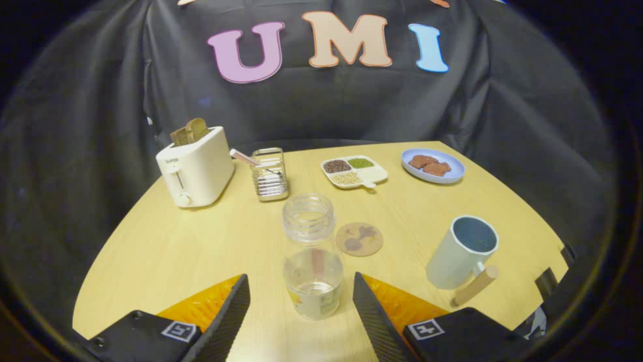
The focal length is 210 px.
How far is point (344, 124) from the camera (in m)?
0.793
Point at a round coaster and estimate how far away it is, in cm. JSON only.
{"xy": [359, 238], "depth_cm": 35.3}
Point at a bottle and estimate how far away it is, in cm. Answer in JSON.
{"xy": [312, 256], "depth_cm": 15.7}
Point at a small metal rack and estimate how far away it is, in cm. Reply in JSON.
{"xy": [269, 174], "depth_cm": 44.4}
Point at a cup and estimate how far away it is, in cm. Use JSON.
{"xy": [461, 252], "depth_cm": 19.9}
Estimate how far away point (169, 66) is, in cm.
53.6
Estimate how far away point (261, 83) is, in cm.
66.8
